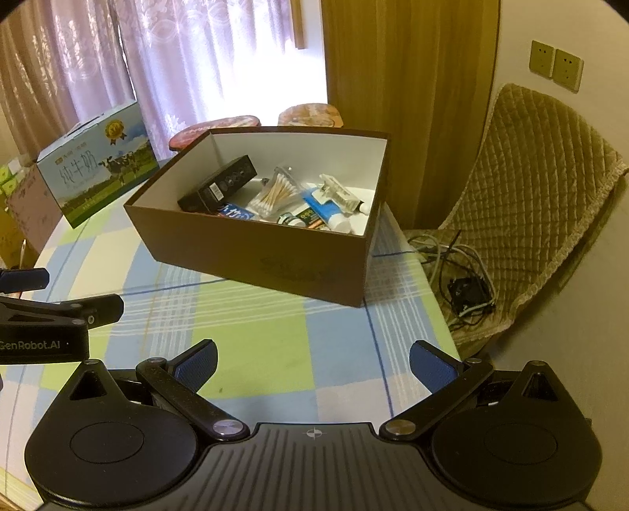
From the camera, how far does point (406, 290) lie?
1.216ft

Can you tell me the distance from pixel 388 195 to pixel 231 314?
2.315ft

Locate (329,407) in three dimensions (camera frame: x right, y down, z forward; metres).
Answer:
(0.016, 0.139, 0.281)

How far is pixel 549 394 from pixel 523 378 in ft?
0.04

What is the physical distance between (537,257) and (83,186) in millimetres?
1067

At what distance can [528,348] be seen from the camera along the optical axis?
2.329 feet

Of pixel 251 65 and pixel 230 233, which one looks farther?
pixel 251 65

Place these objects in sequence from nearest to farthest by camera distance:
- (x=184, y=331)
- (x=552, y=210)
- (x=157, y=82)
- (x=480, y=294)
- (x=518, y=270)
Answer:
(x=184, y=331)
(x=552, y=210)
(x=518, y=270)
(x=480, y=294)
(x=157, y=82)

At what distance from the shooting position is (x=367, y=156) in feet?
1.48

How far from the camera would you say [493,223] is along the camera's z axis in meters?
0.71

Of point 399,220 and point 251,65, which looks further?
point 251,65

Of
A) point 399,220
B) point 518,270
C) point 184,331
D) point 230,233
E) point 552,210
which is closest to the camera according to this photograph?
point 230,233

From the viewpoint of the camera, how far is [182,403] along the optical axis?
6.5 cm

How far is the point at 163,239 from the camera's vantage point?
1.253ft

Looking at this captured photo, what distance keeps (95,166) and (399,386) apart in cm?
72.6

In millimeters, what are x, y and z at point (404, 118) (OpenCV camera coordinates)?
(250, -423, 705)

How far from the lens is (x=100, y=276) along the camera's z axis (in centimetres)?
43.3

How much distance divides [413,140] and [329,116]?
0.34 meters

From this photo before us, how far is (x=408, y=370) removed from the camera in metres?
0.30

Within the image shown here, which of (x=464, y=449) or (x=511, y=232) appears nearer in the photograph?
(x=464, y=449)

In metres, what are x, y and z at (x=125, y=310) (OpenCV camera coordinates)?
(-0.288, 0.057, 0.382)

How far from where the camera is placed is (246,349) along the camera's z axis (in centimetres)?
33.4

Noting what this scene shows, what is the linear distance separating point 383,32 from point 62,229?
93.5 cm
